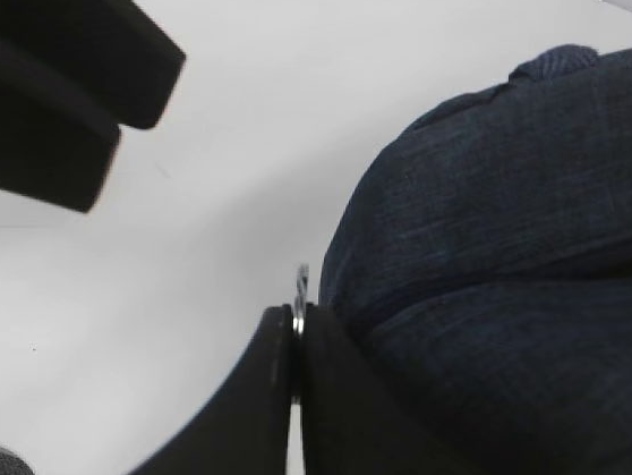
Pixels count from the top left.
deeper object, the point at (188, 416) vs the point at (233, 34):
point at (233, 34)
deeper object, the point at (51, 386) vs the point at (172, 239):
point at (172, 239)
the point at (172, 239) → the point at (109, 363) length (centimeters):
9
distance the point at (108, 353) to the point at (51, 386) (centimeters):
3
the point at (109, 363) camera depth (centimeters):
32
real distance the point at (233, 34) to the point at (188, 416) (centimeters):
38
